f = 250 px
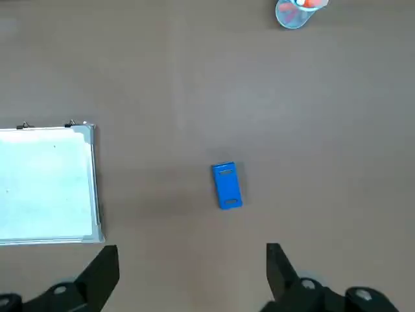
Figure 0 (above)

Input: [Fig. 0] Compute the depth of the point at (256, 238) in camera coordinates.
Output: Estimated at 64.5 centimeters.
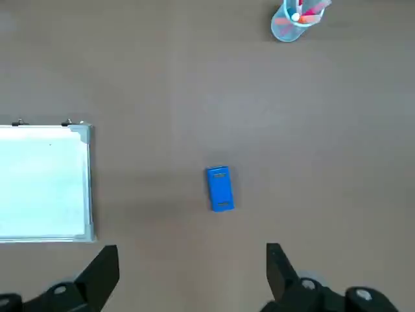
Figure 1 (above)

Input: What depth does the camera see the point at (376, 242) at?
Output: About 67.9 centimeters.
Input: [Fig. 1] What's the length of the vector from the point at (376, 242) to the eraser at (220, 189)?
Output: roughly 45.7 centimeters
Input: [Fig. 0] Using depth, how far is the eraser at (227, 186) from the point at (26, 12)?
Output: About 63.1 centimeters, straight-line.
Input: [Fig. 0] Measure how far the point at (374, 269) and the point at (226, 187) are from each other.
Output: It comes to 45.1 centimeters.
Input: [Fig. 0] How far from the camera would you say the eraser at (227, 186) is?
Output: About 59.9 centimeters from the camera.
